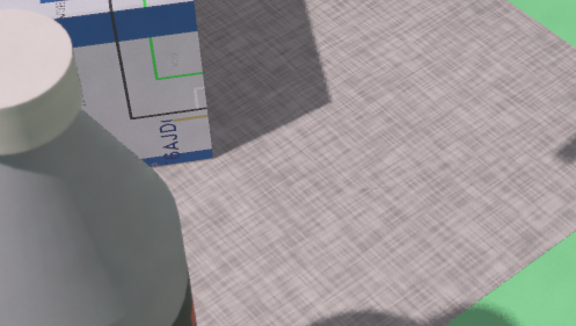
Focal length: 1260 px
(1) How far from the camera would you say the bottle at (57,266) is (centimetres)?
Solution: 27.5 cm.
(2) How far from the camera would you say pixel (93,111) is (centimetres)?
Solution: 46.8 cm.
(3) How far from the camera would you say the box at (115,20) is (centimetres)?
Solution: 43.9 cm.
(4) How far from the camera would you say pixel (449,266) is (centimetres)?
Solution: 45.7 cm.
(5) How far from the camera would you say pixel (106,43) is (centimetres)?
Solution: 44.6 cm.
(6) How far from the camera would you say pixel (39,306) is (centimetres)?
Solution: 27.8 cm.
